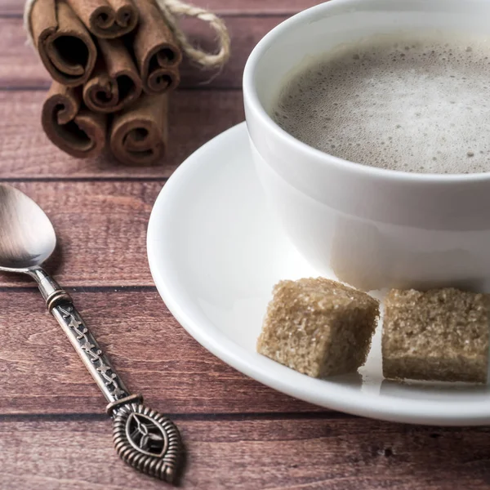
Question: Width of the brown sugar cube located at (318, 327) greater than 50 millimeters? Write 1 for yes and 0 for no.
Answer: 0

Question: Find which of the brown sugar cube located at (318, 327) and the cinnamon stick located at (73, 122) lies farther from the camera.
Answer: the cinnamon stick

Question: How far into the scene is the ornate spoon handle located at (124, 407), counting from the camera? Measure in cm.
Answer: 26.9 centimeters

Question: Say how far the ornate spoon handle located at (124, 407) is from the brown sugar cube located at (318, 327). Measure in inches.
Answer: 1.9 inches

